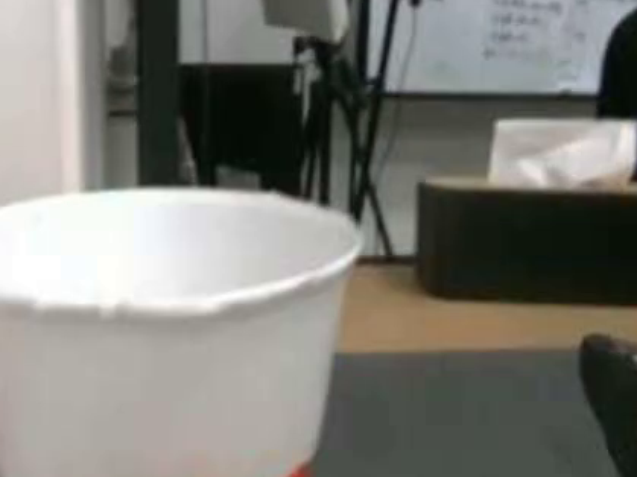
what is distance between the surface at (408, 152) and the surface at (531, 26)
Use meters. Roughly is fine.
0.5 metres
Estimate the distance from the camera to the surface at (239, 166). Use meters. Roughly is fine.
2.6 metres
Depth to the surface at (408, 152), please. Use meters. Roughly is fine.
2.9 metres
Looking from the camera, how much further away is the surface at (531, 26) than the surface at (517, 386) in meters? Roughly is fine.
2.1 metres
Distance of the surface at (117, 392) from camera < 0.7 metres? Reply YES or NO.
YES
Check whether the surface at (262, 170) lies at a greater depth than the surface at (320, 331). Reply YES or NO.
YES
